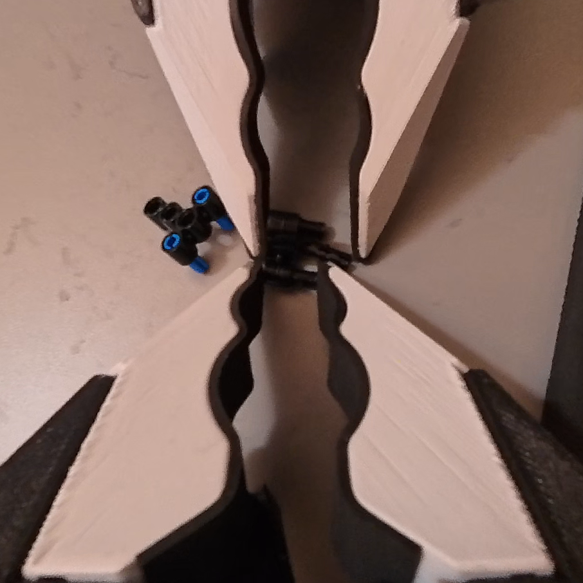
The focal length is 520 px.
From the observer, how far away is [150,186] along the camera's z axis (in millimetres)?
172

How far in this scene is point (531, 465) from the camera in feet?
0.25

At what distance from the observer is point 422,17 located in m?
0.12

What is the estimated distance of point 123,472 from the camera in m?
0.07

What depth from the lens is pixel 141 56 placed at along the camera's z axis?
18.8 centimetres

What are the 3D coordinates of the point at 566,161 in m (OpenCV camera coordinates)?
(0.084, -0.039, 0.160)

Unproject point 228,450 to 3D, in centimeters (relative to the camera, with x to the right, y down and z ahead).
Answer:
(-1.0, 2.5, 7.8)

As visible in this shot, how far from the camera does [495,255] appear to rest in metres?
0.15

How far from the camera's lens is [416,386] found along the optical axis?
0.09m

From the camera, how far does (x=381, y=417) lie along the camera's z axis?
0.08 m

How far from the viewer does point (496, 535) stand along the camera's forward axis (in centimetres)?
6.5
